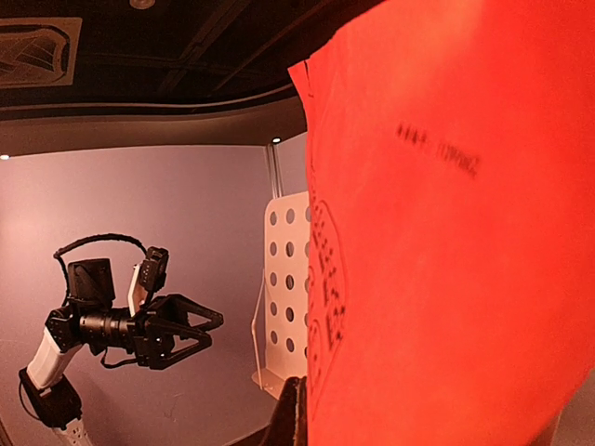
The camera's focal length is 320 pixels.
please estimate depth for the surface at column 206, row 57 about 2.8 m
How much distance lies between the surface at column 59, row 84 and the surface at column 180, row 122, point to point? about 1.4 m
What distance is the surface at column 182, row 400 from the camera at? about 0.8 m
